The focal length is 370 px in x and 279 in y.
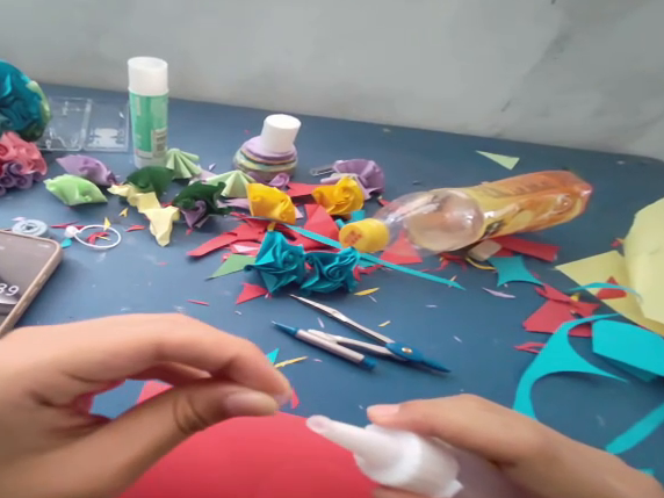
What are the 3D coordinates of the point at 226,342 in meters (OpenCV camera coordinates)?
(-0.025, 0.030, 0.086)

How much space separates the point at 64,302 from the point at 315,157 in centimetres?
32.3

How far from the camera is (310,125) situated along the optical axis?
48.7 centimetres

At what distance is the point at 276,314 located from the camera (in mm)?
245

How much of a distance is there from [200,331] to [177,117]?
438 mm

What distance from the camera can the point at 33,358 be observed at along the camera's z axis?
0.062 meters

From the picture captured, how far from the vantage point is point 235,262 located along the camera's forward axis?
270 mm

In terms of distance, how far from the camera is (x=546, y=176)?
36.9 centimetres

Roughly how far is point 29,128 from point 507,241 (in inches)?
16.85

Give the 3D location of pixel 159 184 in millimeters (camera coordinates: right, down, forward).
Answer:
(-138, -73, 287)

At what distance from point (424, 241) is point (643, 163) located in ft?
1.299

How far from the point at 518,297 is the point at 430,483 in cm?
25.6

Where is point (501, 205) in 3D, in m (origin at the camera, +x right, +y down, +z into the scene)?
(0.110, -0.037, 0.326)

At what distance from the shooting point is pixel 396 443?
0.370ft

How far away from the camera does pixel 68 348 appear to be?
0.216ft

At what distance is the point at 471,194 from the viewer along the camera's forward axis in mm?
319

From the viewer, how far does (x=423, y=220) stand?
0.388 m
